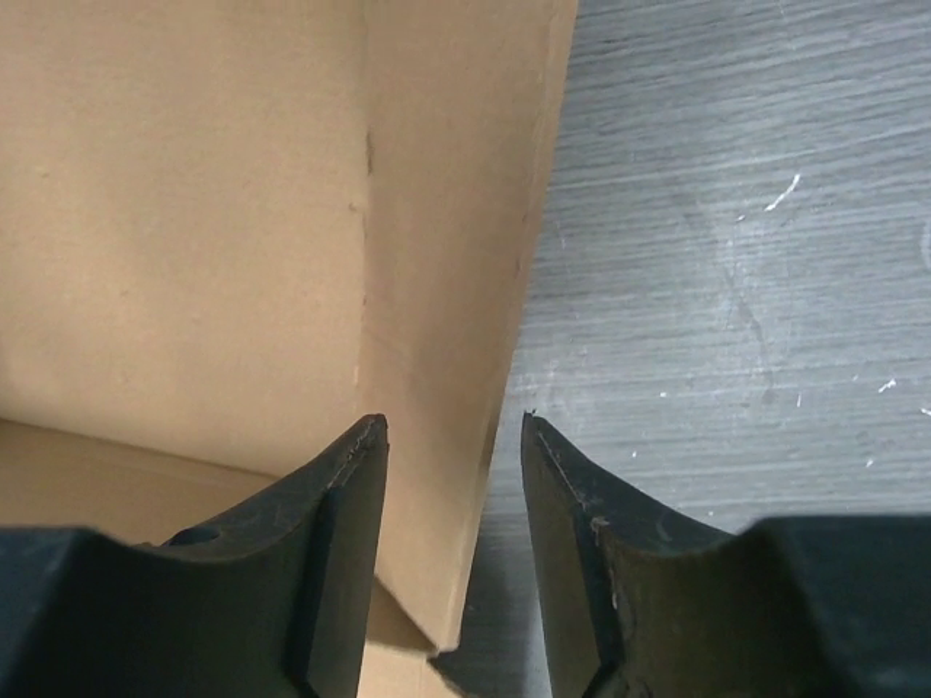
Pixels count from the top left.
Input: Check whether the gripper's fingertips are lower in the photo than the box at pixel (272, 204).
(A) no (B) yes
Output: B
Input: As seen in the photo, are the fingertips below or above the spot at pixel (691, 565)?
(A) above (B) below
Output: A
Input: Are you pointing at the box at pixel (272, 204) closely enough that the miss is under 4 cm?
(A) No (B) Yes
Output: A
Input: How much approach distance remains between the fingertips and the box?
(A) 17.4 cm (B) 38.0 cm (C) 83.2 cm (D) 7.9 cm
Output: D
